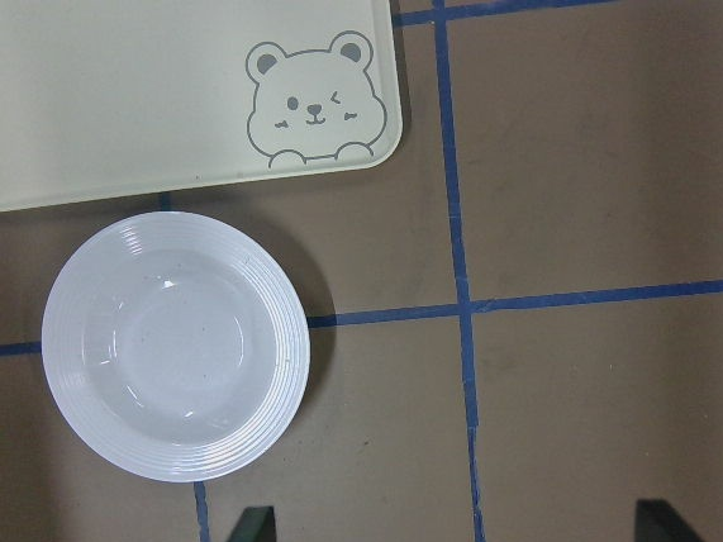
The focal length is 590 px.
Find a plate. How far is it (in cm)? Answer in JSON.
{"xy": [175, 338], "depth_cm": 50.6}
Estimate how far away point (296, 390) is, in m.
0.479
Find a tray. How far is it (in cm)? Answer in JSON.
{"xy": [131, 95], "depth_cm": 49.1}
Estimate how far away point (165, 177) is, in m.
0.496
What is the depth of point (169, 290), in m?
0.497
